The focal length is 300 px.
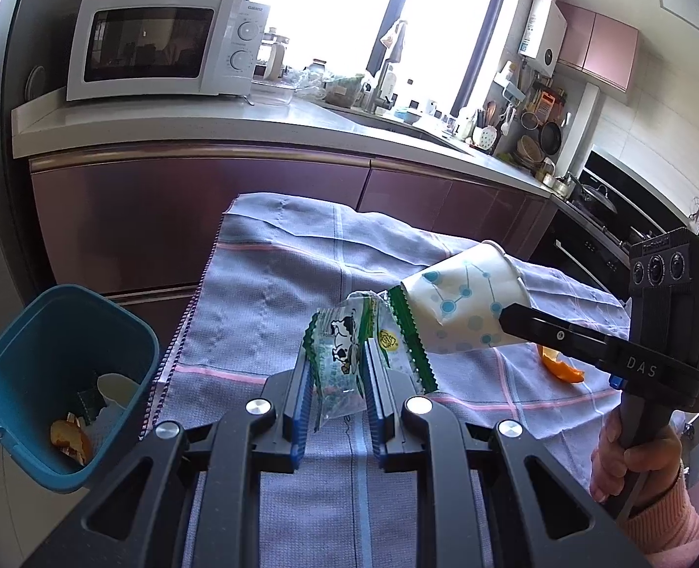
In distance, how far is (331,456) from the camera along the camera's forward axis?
17.1cm

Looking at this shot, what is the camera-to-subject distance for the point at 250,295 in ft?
0.831

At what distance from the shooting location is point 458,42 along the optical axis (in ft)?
4.090

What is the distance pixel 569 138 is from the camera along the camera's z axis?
1.552m

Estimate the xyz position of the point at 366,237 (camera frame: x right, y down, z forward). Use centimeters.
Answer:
(2.1, -5.7, 37.3)

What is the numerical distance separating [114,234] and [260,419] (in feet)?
1.842

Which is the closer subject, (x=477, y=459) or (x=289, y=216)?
(x=477, y=459)

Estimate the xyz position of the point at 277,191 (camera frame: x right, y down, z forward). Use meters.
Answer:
(-0.146, -0.188, 0.581)

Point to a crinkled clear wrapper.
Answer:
[341, 353]

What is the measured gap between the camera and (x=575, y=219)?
4.418ft

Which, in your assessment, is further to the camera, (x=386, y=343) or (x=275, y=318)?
(x=275, y=318)

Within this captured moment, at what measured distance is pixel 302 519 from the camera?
133 mm

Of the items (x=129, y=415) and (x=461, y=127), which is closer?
(x=129, y=415)

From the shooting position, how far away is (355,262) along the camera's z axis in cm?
33.3

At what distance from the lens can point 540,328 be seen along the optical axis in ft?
0.501

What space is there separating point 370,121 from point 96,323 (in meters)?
1.141

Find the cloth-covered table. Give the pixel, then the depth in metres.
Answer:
(275, 299), 0.260 metres

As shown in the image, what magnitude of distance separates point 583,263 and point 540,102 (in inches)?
47.17

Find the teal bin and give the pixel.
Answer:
[64,372]

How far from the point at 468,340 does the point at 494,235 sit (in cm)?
131.6
